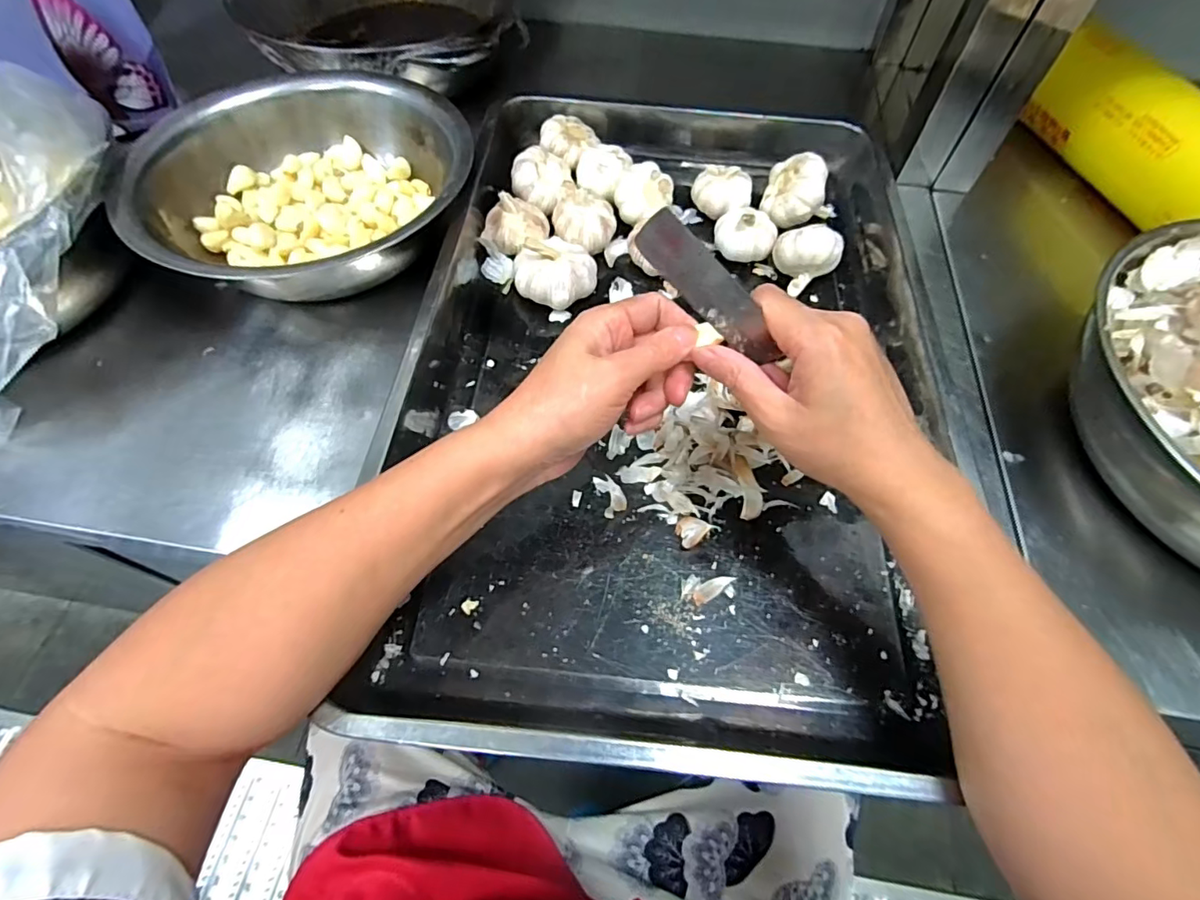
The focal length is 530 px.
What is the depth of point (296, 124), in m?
0.434
